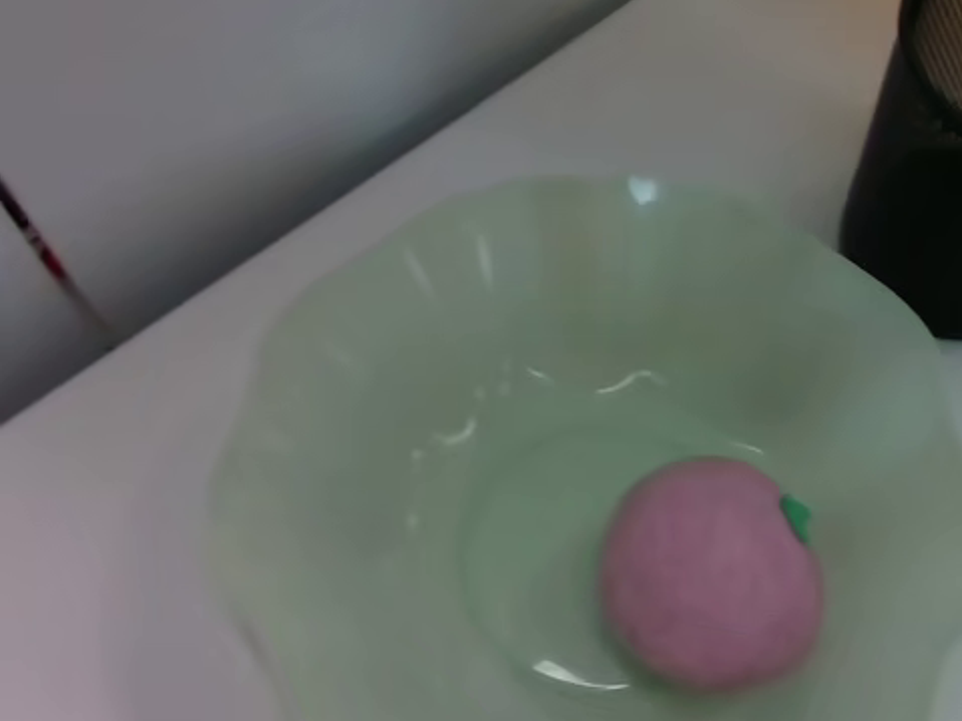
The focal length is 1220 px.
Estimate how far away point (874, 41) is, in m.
0.483
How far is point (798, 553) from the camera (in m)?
0.341
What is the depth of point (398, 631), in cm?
37.3
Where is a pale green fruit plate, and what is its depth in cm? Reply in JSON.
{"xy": [551, 338], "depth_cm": 40.7}
